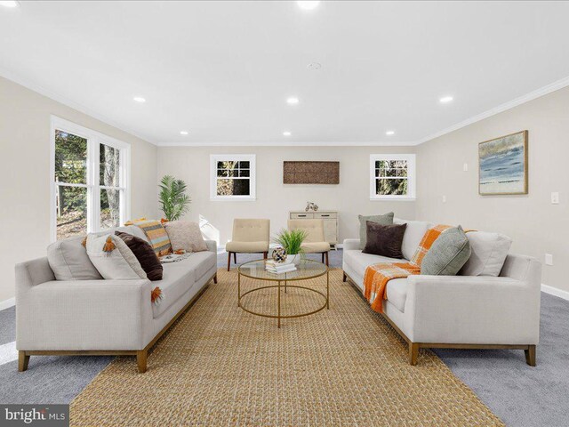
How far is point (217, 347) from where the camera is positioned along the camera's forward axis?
2121 millimetres

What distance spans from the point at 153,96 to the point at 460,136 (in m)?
5.01

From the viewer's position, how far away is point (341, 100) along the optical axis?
12.7 ft

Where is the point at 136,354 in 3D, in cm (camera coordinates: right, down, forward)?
(-94, 90, 180)

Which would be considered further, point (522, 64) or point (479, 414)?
point (522, 64)

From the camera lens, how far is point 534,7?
1985mm

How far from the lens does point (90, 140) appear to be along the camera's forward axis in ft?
14.7

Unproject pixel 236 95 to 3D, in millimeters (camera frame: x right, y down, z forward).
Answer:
(-613, -1517, 3648)

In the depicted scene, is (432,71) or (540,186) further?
(540,186)

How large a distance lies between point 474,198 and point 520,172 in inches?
37.8

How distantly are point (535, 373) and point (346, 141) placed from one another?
5.35 meters

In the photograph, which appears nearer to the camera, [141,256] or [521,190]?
[141,256]

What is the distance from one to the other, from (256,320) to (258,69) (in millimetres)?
2488

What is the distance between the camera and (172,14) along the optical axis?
2070 millimetres

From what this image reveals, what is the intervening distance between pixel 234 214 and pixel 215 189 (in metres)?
0.73

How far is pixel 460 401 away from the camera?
156cm

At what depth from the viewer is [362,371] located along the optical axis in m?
1.82

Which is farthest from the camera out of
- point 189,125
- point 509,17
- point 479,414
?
point 189,125

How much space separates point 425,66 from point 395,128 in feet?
8.45

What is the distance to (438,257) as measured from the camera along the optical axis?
2.04 metres

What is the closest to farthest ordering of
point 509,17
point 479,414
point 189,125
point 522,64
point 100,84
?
point 479,414 < point 509,17 < point 522,64 < point 100,84 < point 189,125

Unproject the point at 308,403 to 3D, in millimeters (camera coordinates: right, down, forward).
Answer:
(133, 1034, 1543)

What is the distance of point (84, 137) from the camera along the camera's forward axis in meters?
4.34
